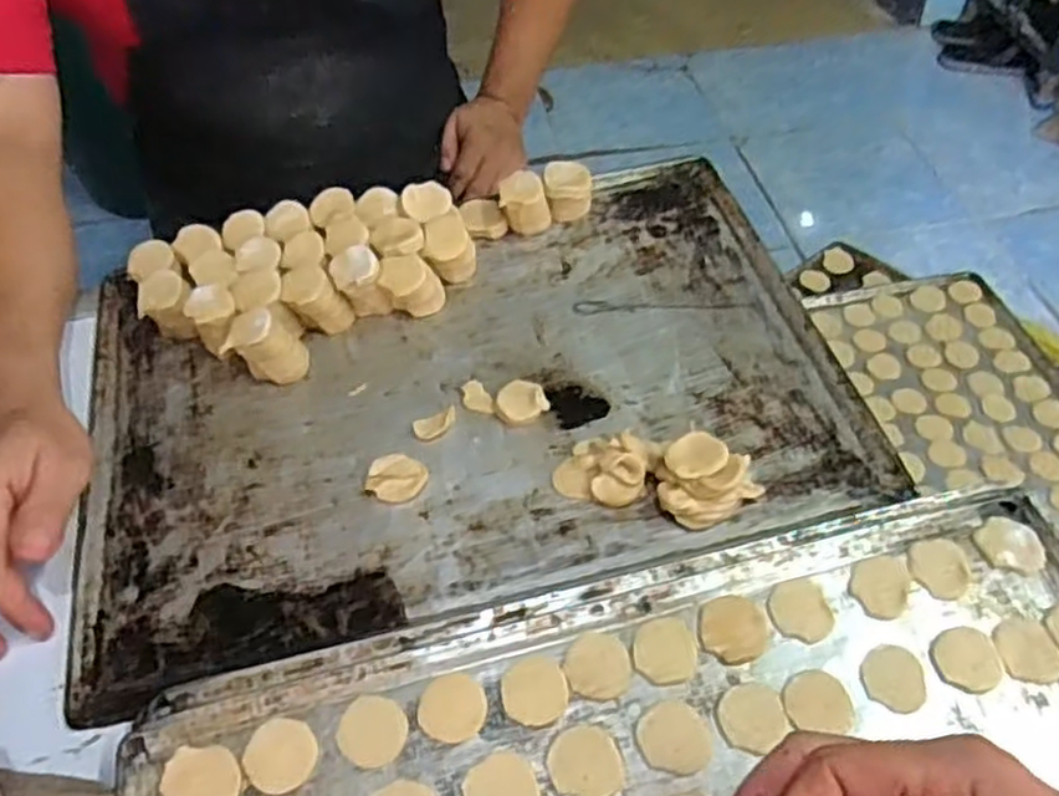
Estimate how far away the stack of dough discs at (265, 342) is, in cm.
54.4
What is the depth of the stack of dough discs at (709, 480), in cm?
47.0
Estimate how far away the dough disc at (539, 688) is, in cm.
39.7
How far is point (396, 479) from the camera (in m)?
0.490
